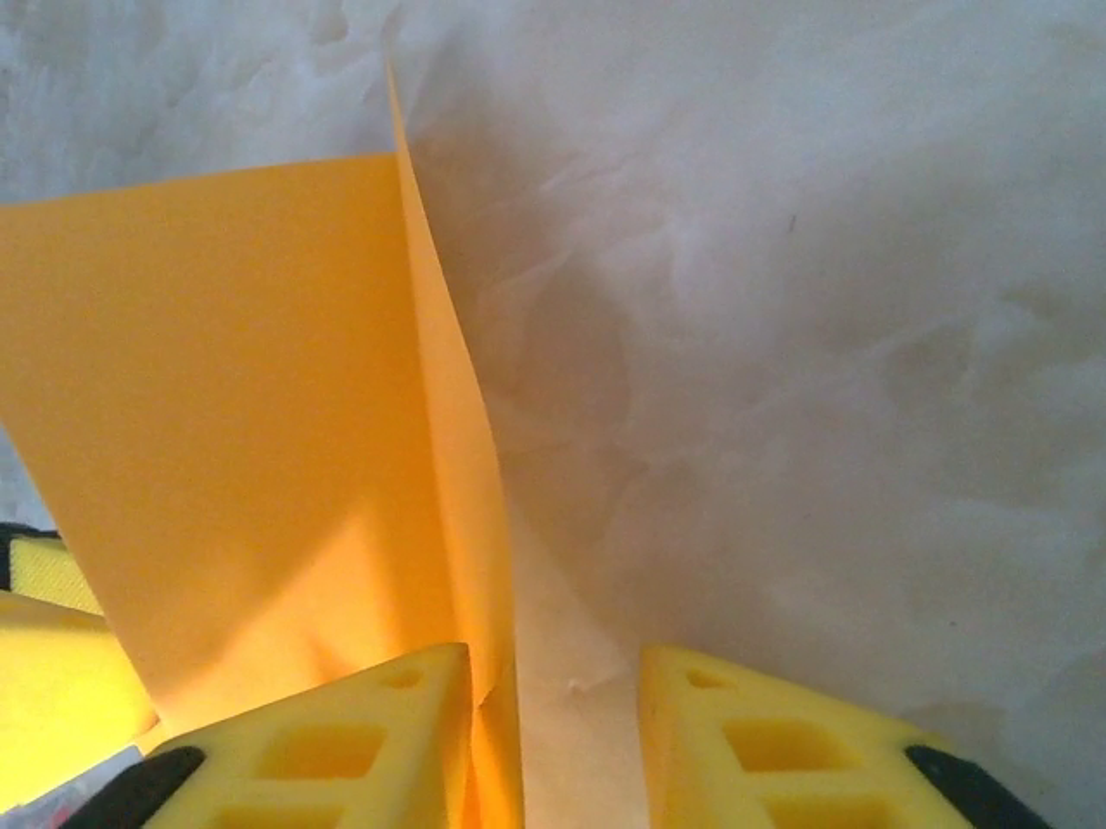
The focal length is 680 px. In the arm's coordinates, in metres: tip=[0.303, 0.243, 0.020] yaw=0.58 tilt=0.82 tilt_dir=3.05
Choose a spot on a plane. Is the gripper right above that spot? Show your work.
Plane: pixel (225, 398)
Spot straight below the gripper: (604, 658)
Error right in the image ~ -0.056 m
Error up in the image ~ 0.040 m
Image right, in the arm's axes = (cos(yaw), sin(yaw)) = (cos(0.58), sin(0.58)) = (0.836, 0.548)
Image up, in the arm's axes = (-sin(yaw), cos(yaw)) = (-0.548, 0.836)
Move = error right * image right + error up * image up = -0.056 * (0.836, 0.548) + 0.040 * (-0.548, 0.836) = (-0.069, 0.003) m
New position = tip + move = (0.303, 0.243) + (-0.069, 0.003) = (0.234, 0.246) m
Length of the move = sqrt((-0.069)**2 + 0.003**2) = 0.069 m
Lined up (within 0.02 m)? 0.069 >= 0.02, so no
